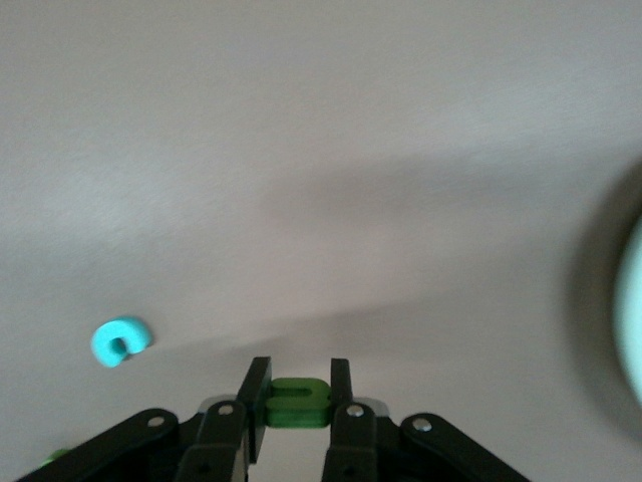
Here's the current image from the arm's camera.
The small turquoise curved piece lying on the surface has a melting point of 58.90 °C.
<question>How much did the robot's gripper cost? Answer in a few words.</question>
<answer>Can't tell from the photo.</answer>
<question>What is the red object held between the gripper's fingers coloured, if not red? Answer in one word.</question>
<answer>Green</answer>
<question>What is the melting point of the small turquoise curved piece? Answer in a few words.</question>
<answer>58.90 °C</answer>
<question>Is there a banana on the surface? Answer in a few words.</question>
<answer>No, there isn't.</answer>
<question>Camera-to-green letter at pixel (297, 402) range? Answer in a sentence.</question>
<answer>The green letter at pixel (297, 402) has a depth from the camera of 0.146 metres.</answer>
